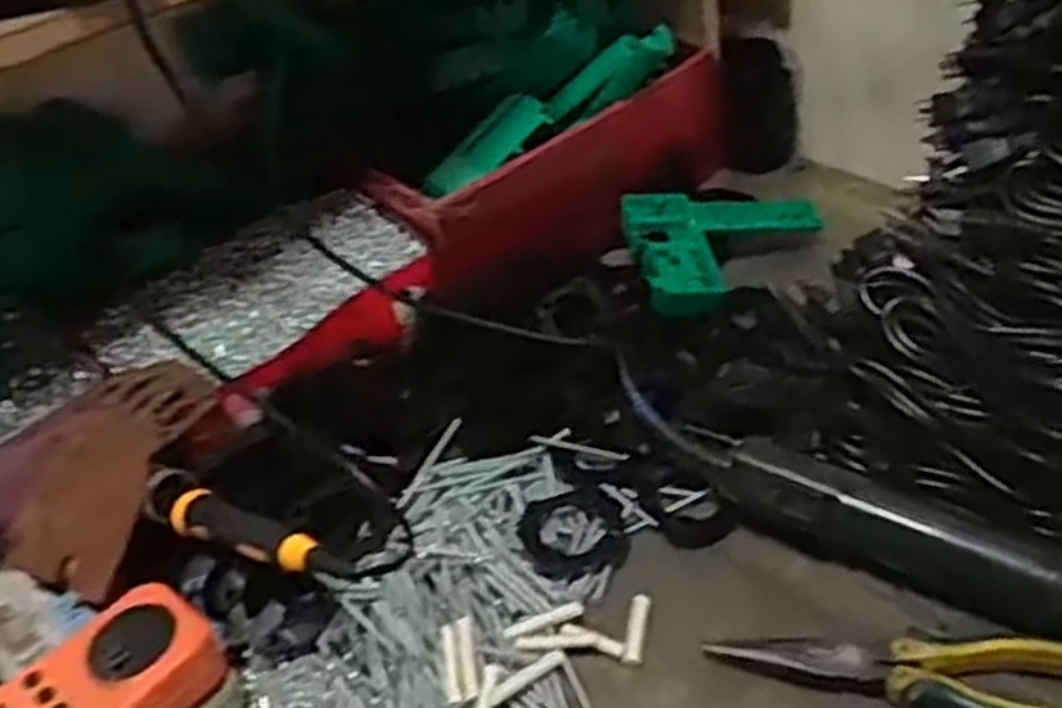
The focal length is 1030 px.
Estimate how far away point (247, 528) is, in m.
0.506
